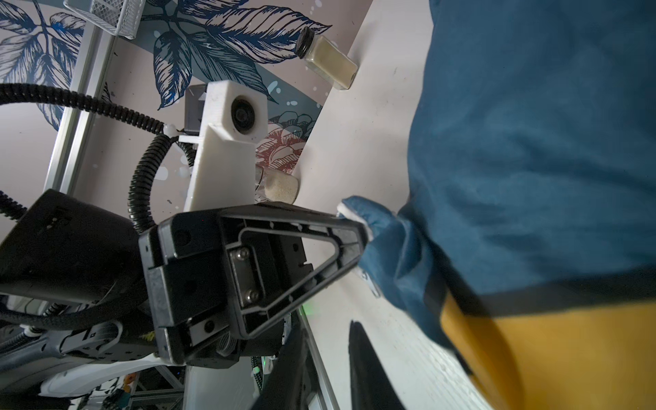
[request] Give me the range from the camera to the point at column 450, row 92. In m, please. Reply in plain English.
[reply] 0.083 m or so.
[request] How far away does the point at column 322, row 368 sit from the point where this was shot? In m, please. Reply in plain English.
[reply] It's about 0.264 m away.
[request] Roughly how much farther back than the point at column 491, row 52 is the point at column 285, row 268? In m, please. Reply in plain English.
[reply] It's 0.057 m farther away.
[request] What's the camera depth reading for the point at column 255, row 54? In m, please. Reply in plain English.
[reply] The depth is 0.467 m.
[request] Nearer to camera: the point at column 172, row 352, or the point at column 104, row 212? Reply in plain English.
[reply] Closer: the point at column 172, row 352
